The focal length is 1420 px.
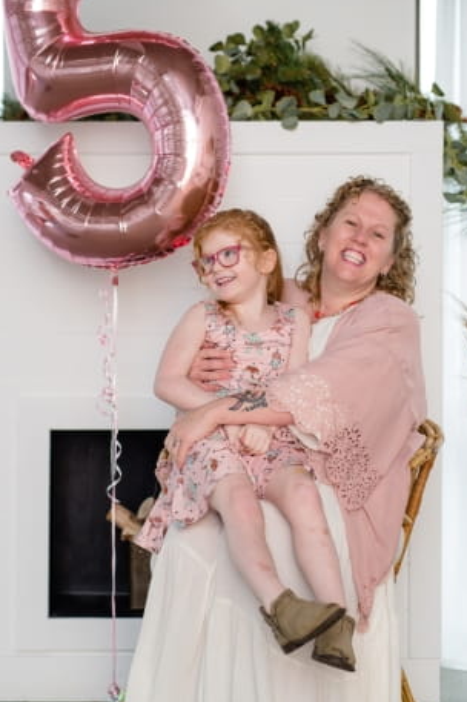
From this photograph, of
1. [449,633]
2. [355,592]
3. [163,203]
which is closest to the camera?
[355,592]

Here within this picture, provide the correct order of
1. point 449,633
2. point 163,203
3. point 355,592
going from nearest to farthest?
1. point 355,592
2. point 163,203
3. point 449,633

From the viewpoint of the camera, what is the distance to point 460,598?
4719 mm

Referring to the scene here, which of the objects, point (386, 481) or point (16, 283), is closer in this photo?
point (386, 481)

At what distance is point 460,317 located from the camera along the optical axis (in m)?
4.64

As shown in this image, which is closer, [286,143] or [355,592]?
[355,592]

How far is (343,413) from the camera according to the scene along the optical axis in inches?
121

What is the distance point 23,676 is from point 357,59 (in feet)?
7.76

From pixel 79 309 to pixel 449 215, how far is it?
142 centimetres

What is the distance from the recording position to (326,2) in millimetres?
4931

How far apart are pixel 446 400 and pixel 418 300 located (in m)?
0.95

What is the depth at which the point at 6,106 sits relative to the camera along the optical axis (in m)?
4.13

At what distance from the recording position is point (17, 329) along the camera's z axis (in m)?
3.97

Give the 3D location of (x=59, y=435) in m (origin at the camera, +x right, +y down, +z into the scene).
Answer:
(-0.49, 0.24, 4.00)

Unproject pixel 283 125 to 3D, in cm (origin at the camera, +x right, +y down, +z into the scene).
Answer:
(14, -62, 396)

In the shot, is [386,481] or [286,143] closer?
[386,481]

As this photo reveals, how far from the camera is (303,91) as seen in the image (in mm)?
4135

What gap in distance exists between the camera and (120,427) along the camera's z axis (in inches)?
155

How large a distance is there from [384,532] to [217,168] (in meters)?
1.08

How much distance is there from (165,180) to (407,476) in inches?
39.0

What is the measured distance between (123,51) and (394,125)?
797 mm

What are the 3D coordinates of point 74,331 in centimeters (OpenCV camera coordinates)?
(-44, -6, 397)

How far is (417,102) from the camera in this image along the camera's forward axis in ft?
13.4
